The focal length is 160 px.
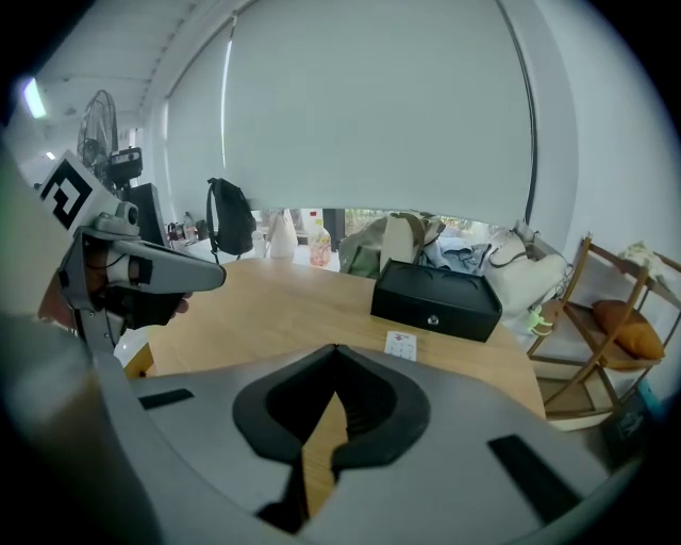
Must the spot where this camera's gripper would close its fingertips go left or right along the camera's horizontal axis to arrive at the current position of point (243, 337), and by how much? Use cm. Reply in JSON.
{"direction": "left", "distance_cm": 18.4}

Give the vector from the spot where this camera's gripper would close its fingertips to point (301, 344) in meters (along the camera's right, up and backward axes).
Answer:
(-0.059, -0.090, -0.169)

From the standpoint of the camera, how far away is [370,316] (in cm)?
33.9

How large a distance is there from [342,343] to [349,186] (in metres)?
0.656

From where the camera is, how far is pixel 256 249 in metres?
0.885

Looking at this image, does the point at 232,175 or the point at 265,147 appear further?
the point at 232,175

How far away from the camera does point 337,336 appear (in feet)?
0.959

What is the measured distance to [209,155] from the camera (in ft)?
3.197

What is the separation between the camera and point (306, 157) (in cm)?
70.5

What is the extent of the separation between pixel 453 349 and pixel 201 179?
198.1cm

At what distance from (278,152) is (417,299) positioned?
0.962 m

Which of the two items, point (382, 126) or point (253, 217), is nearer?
point (382, 126)

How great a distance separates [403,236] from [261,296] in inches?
17.21

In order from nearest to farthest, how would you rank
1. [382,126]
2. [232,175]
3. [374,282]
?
[374,282], [382,126], [232,175]

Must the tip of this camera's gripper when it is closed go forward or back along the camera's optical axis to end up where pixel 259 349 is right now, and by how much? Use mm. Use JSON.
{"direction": "forward", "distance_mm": 154}

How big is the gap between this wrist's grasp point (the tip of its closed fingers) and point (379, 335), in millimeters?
218

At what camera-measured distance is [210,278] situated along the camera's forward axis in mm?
137

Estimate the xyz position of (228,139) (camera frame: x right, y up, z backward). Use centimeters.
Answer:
(-78.2, 90.7, -83.6)

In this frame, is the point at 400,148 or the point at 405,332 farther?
the point at 400,148

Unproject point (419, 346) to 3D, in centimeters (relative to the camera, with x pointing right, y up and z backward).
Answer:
(15.0, -14.6, -25.7)

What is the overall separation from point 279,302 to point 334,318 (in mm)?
152

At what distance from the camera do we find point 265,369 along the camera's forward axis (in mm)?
68

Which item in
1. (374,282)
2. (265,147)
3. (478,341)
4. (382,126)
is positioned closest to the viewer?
(478,341)

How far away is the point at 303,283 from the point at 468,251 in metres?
0.590

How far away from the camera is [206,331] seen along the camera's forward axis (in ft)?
0.939

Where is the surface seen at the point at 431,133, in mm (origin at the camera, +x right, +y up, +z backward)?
(368, 523, -470)

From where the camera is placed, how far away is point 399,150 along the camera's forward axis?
54.9cm
